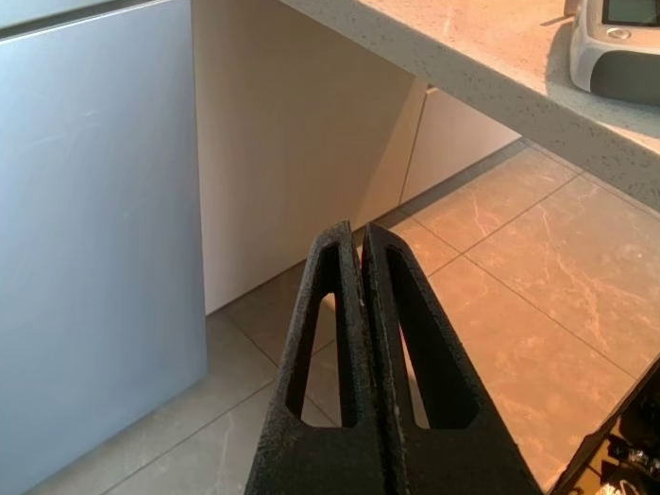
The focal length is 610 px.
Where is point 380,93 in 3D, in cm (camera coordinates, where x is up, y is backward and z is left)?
(30.0, -119.3, -9.8)

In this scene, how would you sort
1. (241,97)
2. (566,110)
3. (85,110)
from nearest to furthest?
(566,110)
(85,110)
(241,97)

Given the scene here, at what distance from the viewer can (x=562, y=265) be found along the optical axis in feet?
5.027

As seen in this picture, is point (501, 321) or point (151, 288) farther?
point (501, 321)

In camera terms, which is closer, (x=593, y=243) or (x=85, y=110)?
(x=85, y=110)

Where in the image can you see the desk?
(550, 118)

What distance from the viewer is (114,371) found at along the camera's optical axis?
0.971 m

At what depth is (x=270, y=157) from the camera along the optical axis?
1.069 meters

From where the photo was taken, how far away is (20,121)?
632mm

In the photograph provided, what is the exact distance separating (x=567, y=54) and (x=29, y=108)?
0.535 meters

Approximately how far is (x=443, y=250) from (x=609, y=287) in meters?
0.409

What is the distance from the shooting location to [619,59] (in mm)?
453

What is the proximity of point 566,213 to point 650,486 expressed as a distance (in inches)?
31.68

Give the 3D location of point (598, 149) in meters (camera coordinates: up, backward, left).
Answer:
(0.073, -0.463, -0.202)

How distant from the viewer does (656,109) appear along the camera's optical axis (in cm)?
47.6

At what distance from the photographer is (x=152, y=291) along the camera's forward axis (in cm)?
93.0

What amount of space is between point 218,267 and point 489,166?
97.9cm

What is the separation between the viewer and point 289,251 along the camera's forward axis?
4.216 ft
